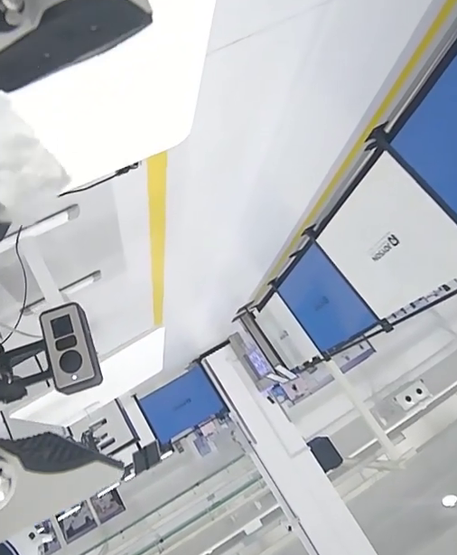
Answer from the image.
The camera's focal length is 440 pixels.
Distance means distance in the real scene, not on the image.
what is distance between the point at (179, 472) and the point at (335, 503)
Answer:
Approximately 2.45 metres
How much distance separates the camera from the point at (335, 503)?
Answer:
Approximately 6.50 metres
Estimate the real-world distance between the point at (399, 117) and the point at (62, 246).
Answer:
Approximately 2.13 metres
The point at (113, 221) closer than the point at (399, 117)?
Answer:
Yep
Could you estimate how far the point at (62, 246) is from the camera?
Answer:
Approximately 1.99 metres
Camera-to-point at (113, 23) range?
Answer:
Approximately 0.08 metres
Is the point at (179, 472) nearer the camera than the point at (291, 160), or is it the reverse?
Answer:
The point at (291, 160)
